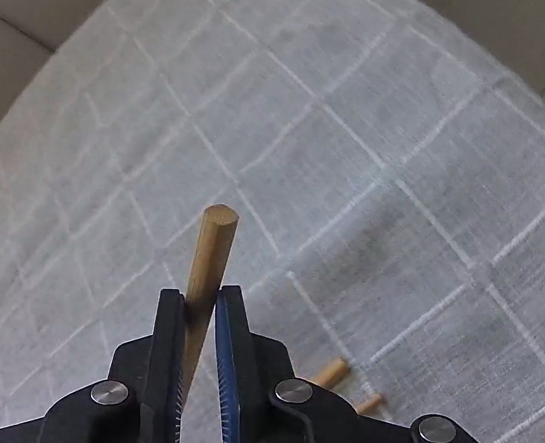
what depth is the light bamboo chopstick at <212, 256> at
The light bamboo chopstick at <212, 256> is at a depth of 106 millimetres.
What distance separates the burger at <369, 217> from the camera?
I can't see the burger here.
